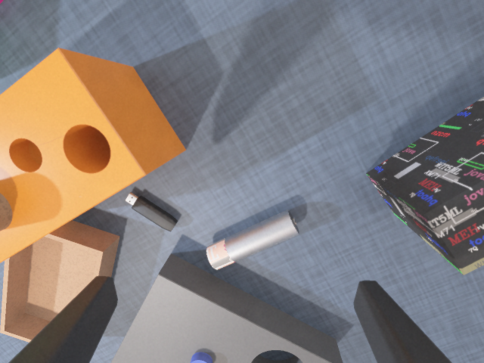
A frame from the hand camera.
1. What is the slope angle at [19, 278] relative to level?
Around 90°.
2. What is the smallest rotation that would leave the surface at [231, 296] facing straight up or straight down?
Around 90°.
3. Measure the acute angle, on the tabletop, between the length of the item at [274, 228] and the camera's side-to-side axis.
Around 29°.
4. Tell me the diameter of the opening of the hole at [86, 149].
Around 2 cm.
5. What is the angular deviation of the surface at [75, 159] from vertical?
Around 0°.
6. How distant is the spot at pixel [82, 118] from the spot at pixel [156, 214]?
Around 9 cm.
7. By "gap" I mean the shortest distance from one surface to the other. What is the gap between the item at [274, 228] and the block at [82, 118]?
Around 7 cm.
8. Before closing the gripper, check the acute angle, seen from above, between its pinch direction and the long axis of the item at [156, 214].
Around 33°.
